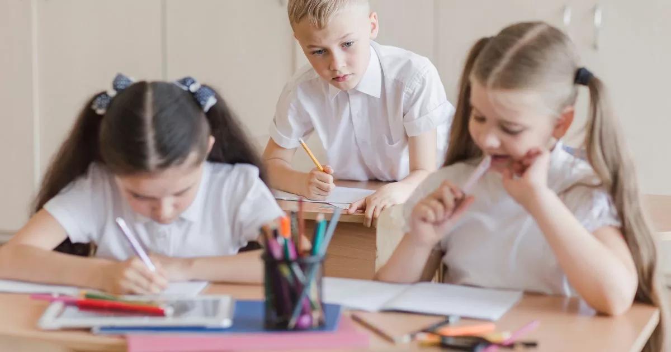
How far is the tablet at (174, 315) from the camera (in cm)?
218.2
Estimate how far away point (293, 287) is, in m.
2.134
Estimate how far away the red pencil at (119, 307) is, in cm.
220.7
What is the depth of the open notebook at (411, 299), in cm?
231.5
